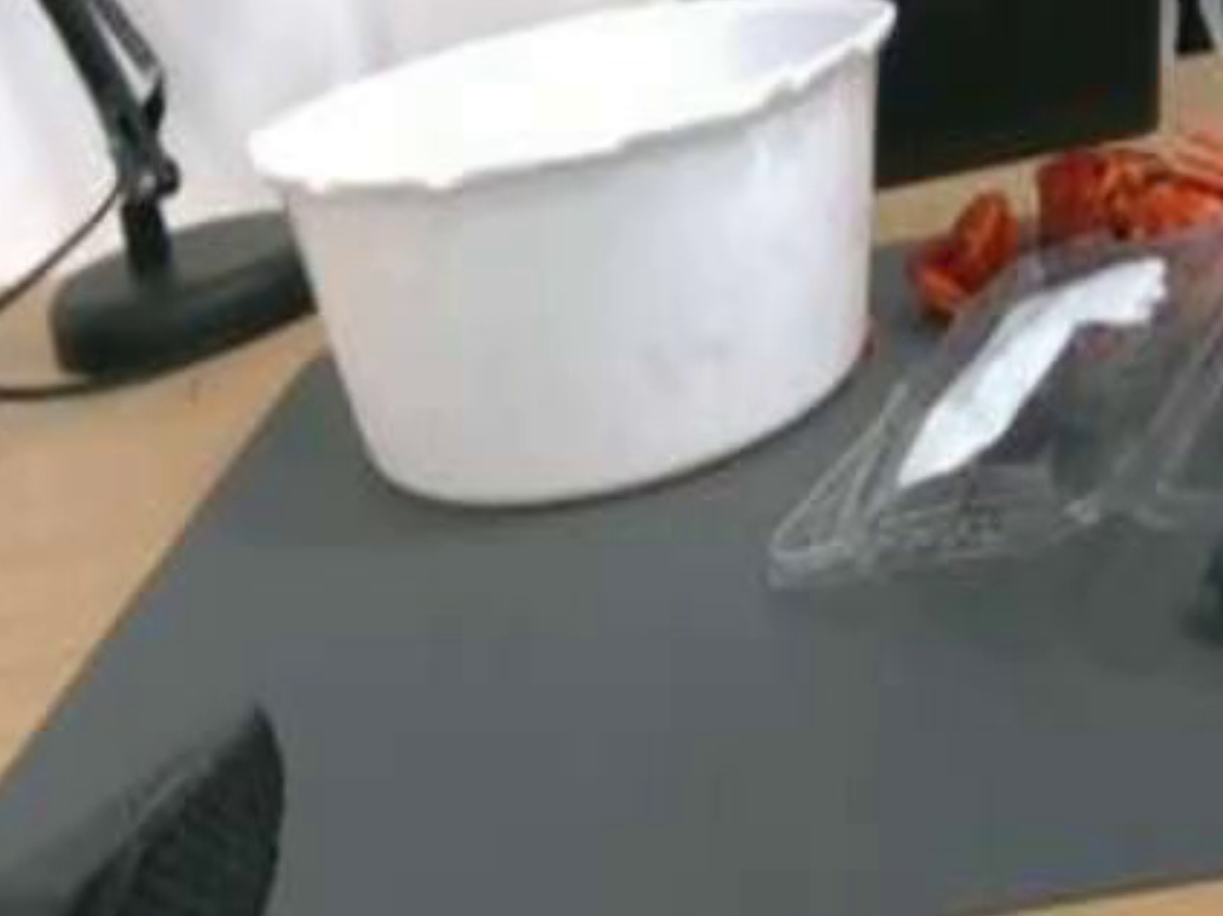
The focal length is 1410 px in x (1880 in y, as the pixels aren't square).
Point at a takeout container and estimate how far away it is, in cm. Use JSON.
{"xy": [582, 232], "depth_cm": 41.3}
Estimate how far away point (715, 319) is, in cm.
44.0
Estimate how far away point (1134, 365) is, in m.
0.39
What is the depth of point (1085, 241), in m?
0.53
